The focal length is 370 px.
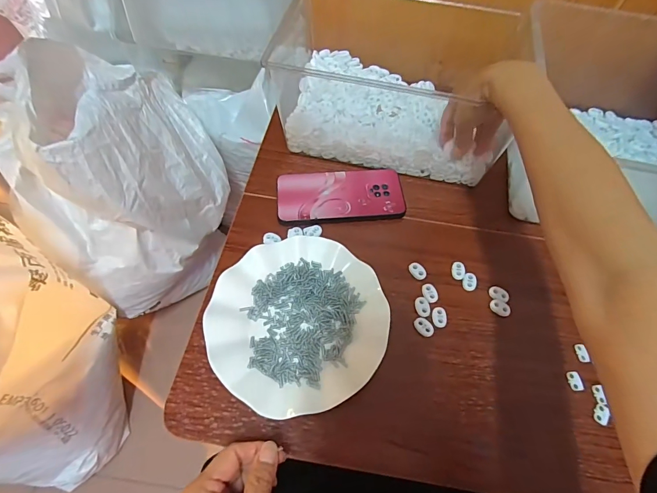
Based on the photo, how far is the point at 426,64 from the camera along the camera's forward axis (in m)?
0.63

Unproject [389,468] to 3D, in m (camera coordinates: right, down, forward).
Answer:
(0.057, 0.209, 0.351)

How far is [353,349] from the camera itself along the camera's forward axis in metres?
0.38

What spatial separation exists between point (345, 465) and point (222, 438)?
11.9cm

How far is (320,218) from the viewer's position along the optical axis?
467 millimetres

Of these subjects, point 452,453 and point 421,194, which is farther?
point 421,194

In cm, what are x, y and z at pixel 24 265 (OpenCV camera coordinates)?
(-42.3, 2.6, 53.3)

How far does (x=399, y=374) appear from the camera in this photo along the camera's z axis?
0.39 m

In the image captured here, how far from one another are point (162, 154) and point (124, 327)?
47.1 cm

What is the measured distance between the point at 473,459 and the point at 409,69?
59.0 centimetres

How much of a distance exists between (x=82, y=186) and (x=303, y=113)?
0.36m

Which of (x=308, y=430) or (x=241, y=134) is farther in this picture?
(x=241, y=134)

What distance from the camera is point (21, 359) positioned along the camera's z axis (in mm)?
618

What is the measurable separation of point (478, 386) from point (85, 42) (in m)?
0.98

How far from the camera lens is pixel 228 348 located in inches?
14.92

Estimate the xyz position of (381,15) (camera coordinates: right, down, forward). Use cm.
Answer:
(8.5, -36.7, 58.4)

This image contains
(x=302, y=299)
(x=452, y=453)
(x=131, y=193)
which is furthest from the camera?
(x=131, y=193)

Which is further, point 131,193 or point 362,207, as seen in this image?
point 131,193

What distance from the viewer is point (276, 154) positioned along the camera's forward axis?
535 mm

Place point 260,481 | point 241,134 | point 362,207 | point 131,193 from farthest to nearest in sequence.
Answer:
1. point 241,134
2. point 131,193
3. point 362,207
4. point 260,481

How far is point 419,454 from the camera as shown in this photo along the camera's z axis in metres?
0.35

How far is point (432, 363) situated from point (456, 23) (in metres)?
0.51

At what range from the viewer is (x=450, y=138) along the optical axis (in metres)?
0.47
